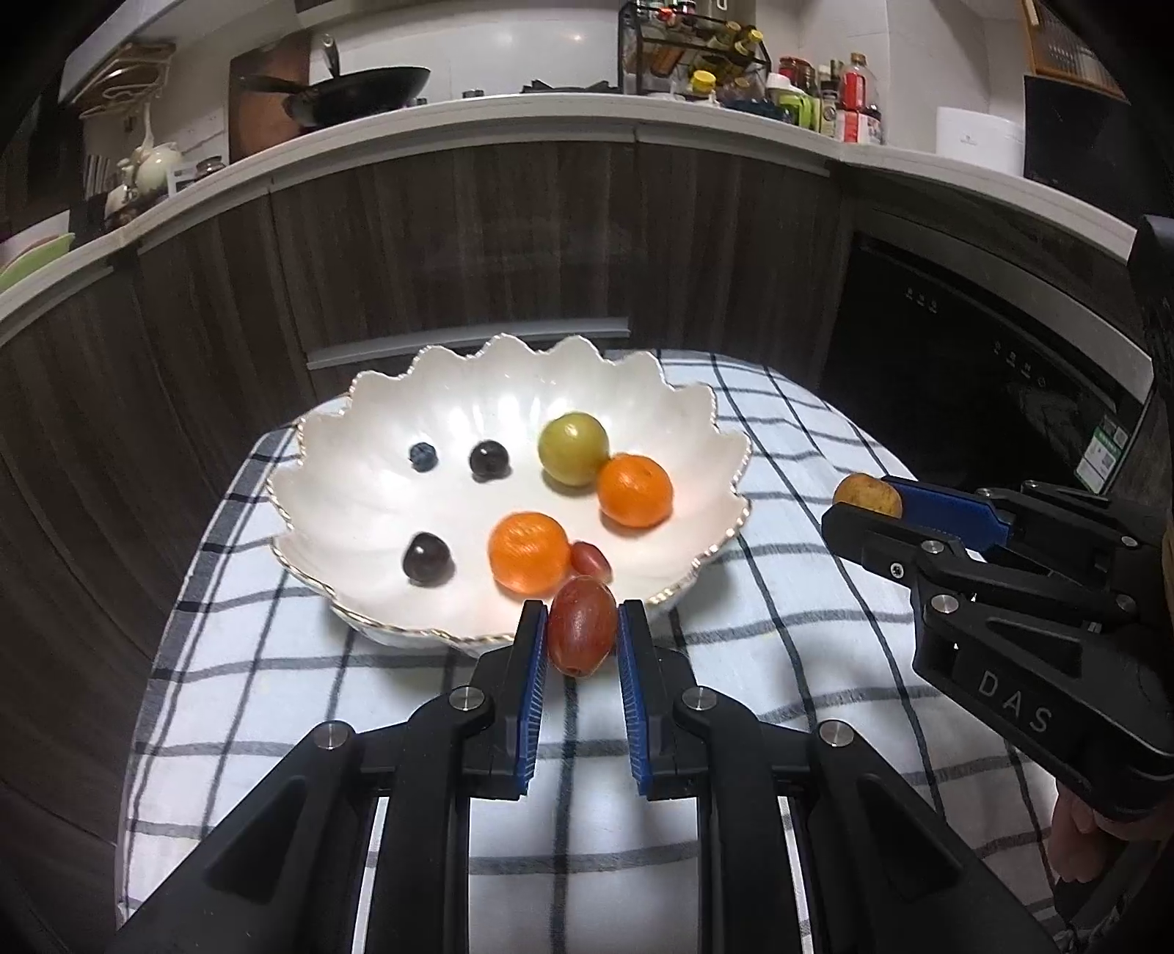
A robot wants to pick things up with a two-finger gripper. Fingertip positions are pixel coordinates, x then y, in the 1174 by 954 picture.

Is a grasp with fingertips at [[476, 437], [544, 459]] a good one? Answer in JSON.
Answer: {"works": false, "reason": "misses"}

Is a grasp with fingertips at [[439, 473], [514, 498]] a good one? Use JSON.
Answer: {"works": false, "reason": "slips"}

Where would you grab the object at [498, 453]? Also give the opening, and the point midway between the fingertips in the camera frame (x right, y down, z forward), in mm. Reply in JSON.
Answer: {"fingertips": [[458, 456], [529, 481]], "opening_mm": 65, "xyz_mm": [-64, -23, 320]}

